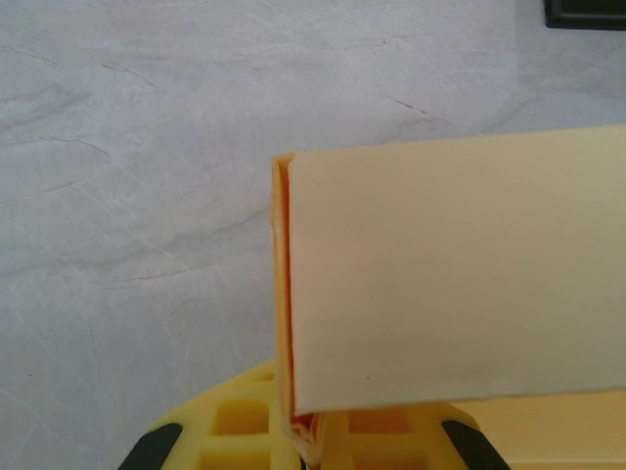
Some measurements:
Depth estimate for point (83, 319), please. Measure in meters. approx. 0.160 m
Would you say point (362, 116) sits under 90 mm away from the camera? nope
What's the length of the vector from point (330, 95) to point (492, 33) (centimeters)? approx. 10.6 cm
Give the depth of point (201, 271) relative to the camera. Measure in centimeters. approx. 16.6 cm
